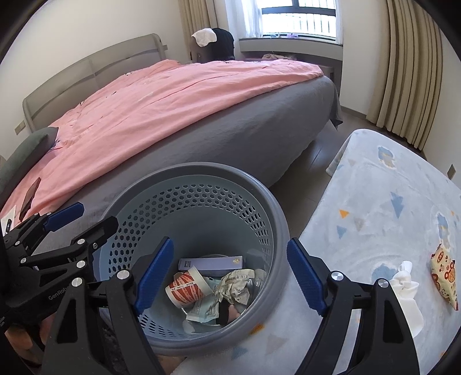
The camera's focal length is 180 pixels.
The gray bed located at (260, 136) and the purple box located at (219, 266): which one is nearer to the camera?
the purple box

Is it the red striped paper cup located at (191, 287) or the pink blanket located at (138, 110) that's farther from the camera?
the pink blanket

